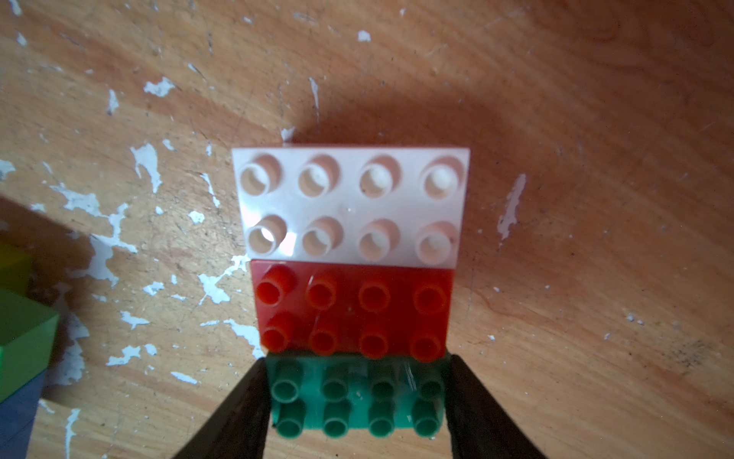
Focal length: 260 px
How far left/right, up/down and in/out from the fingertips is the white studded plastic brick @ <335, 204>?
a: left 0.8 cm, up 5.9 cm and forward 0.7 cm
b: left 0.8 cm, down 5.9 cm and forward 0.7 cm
a: left 0.8 cm, up 5.9 cm and forward 0.7 cm
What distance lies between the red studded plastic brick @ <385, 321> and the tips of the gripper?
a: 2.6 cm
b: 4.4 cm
a: 2.6 cm
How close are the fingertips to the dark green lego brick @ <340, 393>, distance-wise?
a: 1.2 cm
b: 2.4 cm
a: 1.2 cm
